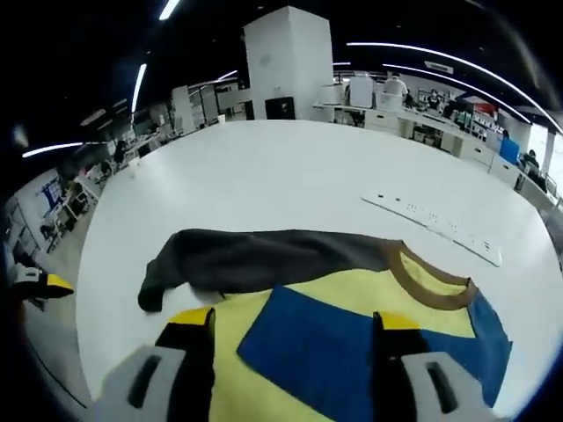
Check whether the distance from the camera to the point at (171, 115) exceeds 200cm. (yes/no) Yes
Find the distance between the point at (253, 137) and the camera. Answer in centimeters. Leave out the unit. 69.2
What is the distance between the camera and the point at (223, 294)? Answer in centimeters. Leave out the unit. 18.3
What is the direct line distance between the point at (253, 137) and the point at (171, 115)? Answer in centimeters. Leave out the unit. 542.2
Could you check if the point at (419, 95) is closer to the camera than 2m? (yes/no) No
